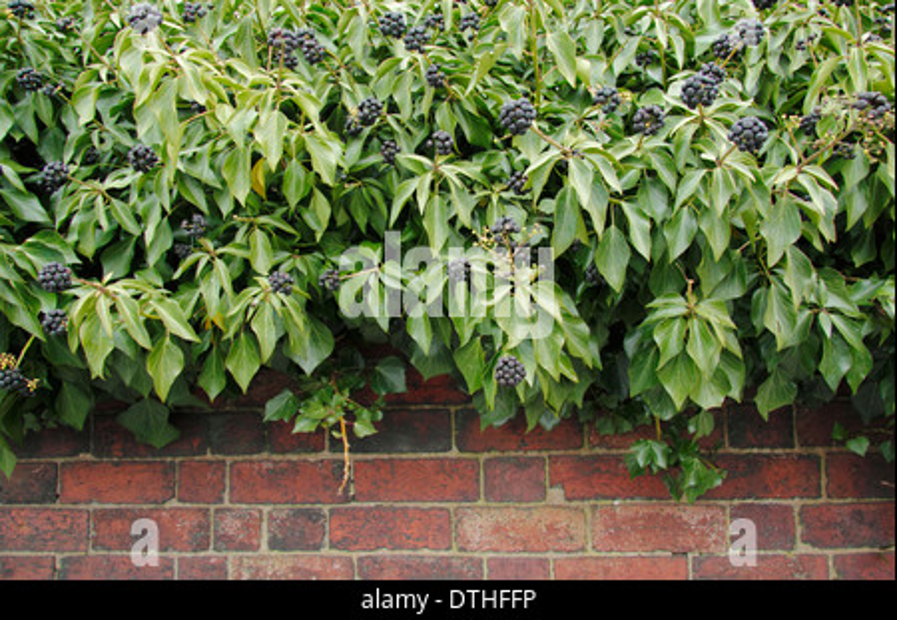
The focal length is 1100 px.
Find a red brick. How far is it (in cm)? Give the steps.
Location: (762, 569)
Edges: (692, 569), (828, 567)
Size in the image = sqrt((828 - 692)^2 + (569 - 567)^2) = 136 px
Physical size: about 22.5 cm
Depth = focal length * physical size / size in the image = 1100 * 22.5 / 136 = 182.0 cm
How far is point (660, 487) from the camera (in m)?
1.830
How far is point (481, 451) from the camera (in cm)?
185.1
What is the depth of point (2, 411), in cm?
168.9
